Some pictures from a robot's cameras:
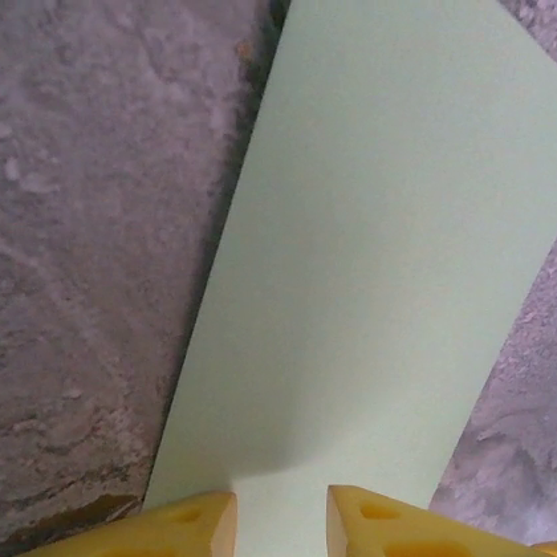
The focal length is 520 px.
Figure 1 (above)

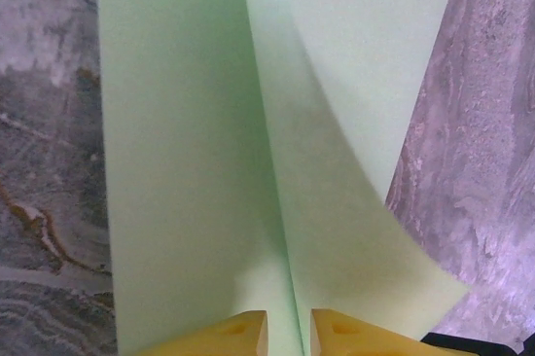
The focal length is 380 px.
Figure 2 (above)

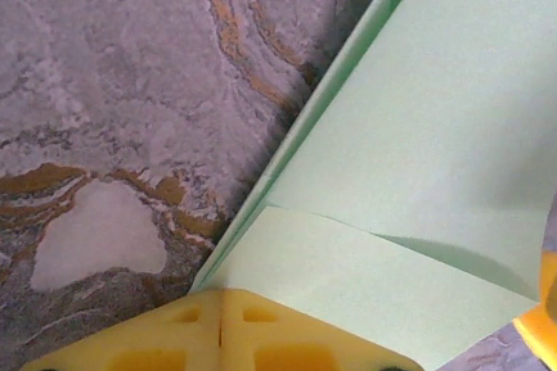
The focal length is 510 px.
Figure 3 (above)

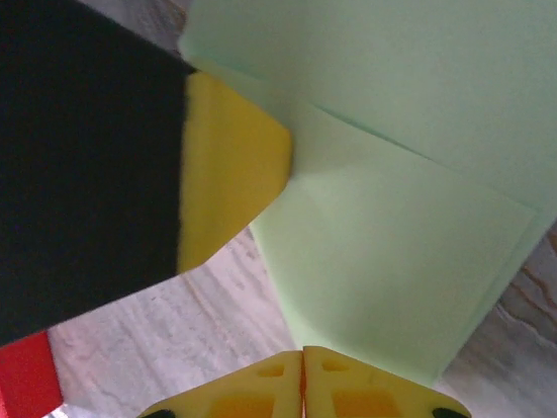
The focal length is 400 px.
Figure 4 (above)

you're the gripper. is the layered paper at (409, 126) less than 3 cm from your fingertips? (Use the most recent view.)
No.
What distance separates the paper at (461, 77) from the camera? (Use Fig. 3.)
About 10.2 cm.
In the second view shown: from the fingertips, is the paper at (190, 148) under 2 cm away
No.
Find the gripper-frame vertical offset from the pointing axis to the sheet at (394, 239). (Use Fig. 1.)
Up: 4.5 cm.
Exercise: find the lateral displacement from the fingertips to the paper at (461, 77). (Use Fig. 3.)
Right: 4.9 cm.
